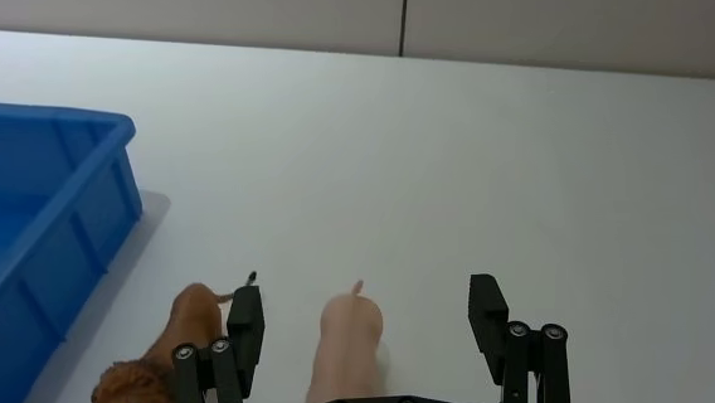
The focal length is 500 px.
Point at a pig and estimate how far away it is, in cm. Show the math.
Location: (344, 349)
Edges: (317, 344), (379, 343)
Size in pixels = sqrt((379 - 317)**2 + (344 - 343)**2) = 62 px
Real size ~ 2.9 cm
Distance = focal length * real size / size in pixels = 500 * 2.9 / 62 = 23.4 cm
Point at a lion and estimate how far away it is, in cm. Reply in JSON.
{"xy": [159, 375], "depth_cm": 18.3}
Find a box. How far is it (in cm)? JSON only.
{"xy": [27, 231], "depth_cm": 23.5}
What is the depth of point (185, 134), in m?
0.421
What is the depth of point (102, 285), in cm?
29.5
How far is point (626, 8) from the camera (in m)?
0.492
